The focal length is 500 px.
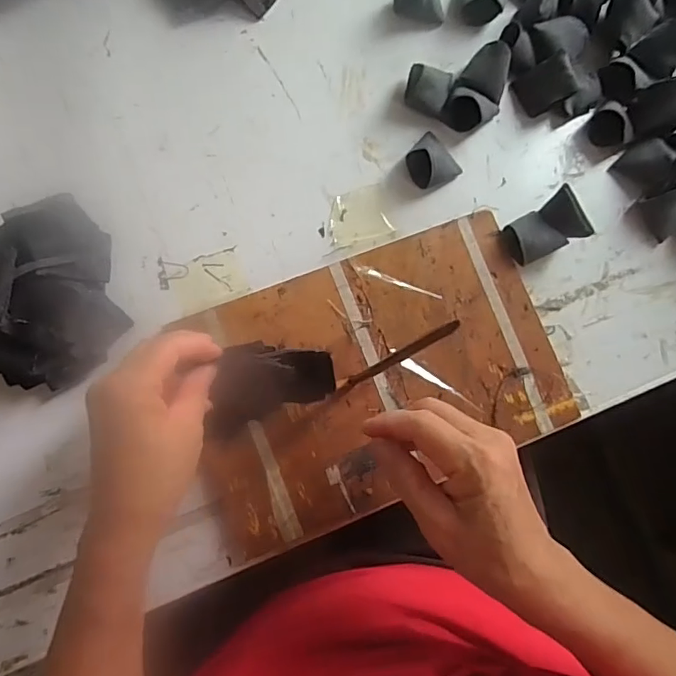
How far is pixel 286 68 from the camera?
41.6cm

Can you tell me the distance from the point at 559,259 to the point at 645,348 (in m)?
0.10

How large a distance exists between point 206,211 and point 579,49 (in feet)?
1.11

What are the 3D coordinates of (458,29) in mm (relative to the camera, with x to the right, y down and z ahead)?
(103, -267, 439)

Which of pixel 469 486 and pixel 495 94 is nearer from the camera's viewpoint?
pixel 469 486

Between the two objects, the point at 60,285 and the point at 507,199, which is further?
the point at 507,199

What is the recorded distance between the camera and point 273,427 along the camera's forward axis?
363 mm

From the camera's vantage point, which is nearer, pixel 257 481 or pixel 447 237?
pixel 257 481

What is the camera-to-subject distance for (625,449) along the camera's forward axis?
100.6 centimetres

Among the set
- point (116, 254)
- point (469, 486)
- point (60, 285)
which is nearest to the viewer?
point (469, 486)

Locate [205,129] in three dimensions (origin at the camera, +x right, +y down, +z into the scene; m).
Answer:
(-0.109, -0.170, 0.400)

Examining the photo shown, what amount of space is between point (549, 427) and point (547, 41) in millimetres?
312

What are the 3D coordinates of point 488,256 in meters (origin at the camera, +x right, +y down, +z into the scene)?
(0.117, -0.064, 0.403)

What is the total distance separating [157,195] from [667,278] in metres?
0.42

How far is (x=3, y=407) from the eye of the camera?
1.152ft

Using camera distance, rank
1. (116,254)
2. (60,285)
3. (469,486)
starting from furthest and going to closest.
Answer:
1. (116,254)
2. (60,285)
3. (469,486)

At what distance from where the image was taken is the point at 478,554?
0.840 ft

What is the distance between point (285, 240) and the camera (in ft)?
1.30

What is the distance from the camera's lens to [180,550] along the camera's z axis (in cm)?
35.2

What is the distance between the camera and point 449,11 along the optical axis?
1.443 feet

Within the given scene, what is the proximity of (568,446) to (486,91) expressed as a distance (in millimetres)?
911

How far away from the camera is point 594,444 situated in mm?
1073

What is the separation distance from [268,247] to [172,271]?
0.08m
